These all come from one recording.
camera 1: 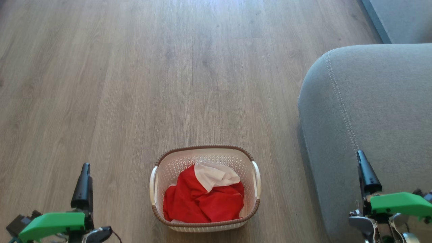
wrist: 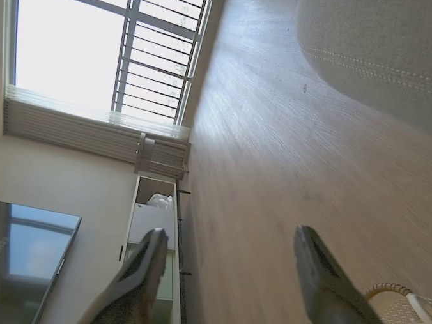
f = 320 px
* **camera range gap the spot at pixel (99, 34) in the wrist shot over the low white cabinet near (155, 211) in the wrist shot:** 1.04 m
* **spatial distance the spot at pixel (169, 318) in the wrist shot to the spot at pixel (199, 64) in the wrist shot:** 2.69 m
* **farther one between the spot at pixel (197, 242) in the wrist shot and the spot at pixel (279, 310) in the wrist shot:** the spot at pixel (197, 242) in the wrist shot
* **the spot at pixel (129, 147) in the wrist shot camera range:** 3.60 m
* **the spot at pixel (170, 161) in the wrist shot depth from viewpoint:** 3.40 m
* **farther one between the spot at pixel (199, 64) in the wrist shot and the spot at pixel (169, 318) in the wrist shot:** the spot at pixel (199, 64) in the wrist shot
